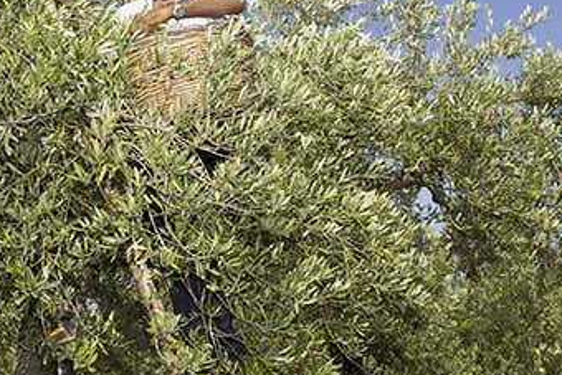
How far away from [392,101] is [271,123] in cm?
242

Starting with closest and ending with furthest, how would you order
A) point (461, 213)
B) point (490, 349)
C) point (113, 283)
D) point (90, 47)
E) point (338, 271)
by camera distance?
point (90, 47) < point (338, 271) < point (113, 283) < point (461, 213) < point (490, 349)

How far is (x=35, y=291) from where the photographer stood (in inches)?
330

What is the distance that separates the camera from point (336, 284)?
9.61m

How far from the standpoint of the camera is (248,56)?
10.1 metres

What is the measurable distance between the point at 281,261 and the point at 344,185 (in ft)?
5.02

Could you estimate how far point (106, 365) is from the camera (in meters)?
16.1

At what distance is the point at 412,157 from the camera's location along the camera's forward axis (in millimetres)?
14271

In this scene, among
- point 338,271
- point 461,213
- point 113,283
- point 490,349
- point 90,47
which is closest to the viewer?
point 90,47

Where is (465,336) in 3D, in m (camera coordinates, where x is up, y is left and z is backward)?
(-3.32, -4.05, -22.18)

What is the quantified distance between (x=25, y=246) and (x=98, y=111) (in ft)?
4.69

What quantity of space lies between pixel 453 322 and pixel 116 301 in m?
8.00

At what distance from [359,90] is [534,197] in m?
6.69

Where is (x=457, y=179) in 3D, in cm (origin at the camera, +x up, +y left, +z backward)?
(12, -272, -1564)

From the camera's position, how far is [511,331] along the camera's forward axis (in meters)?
22.5

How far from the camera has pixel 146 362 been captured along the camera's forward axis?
16.1 metres

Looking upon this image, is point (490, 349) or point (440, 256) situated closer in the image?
point (440, 256)

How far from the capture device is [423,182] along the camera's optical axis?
16147 millimetres

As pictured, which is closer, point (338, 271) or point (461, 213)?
point (338, 271)

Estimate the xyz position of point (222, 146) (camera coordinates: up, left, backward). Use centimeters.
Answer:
(39, 56, -921)

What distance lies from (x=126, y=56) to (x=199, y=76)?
745 mm

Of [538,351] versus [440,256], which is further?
[538,351]

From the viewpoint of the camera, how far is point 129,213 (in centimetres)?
844
